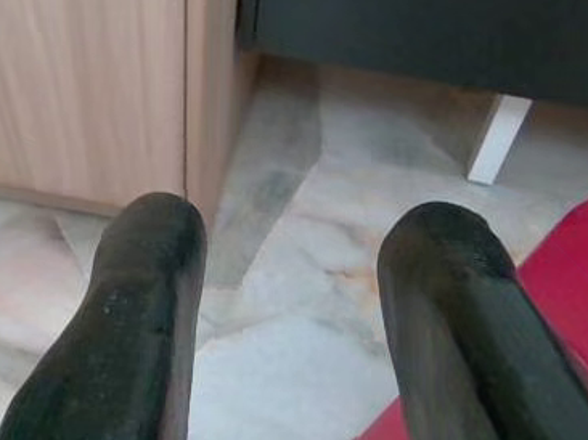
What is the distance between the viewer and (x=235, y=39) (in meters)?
0.777

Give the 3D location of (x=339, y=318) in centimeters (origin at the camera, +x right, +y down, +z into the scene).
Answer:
(5.5, 12.2, 81.1)

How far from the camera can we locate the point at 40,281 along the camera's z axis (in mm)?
785

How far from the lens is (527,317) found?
0.074 m

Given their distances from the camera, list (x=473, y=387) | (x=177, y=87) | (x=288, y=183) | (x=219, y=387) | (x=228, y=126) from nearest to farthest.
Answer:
(x=473, y=387)
(x=177, y=87)
(x=219, y=387)
(x=228, y=126)
(x=288, y=183)

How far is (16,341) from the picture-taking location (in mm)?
726

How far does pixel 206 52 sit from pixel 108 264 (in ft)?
1.827

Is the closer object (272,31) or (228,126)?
(272,31)

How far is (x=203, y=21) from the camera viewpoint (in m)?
0.576

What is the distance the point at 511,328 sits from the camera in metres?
0.071

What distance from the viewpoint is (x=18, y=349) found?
2.360ft

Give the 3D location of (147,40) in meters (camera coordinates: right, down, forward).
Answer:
(-0.135, -0.164, 0.590)

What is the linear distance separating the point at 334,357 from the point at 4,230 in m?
0.454

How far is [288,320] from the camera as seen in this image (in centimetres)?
79.8

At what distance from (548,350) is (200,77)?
0.580 meters

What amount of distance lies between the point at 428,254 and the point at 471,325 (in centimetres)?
1.9

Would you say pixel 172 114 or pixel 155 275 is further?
pixel 172 114

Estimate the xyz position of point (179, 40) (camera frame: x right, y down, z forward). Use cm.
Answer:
(-10.4, -16.2, 58.5)

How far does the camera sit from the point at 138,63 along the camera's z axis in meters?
0.609

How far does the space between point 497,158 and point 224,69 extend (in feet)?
1.470

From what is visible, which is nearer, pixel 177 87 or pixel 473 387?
pixel 473 387

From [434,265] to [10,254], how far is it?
0.812 metres

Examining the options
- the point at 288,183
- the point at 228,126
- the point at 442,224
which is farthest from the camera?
the point at 288,183
